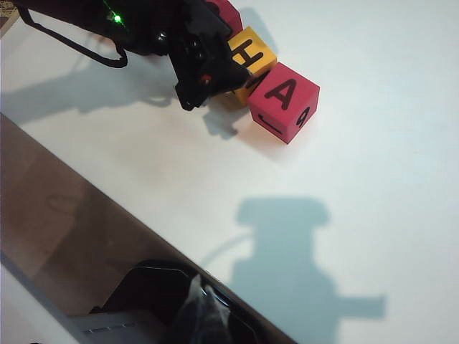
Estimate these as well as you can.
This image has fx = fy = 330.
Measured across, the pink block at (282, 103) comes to 6.2cm.
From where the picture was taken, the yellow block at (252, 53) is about 33.4cm away.
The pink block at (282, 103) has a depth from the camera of 31.3cm.
